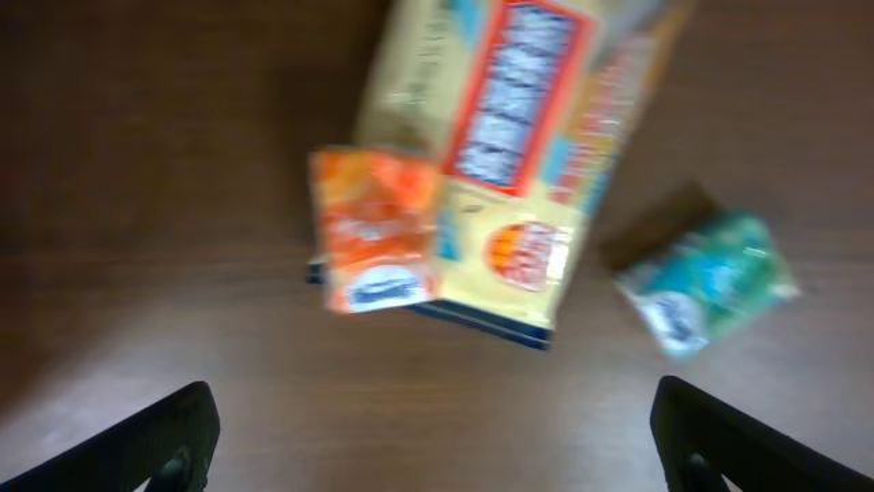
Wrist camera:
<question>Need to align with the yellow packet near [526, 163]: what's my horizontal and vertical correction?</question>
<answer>That's 4.2 centimetres to the right and 1.5 centimetres up.</answer>
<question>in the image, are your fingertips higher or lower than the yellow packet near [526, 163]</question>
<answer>In the image, the fingertips appear lower than the yellow packet near [526, 163].</answer>
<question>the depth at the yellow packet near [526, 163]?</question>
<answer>Roughly 21.2 centimetres.</answer>
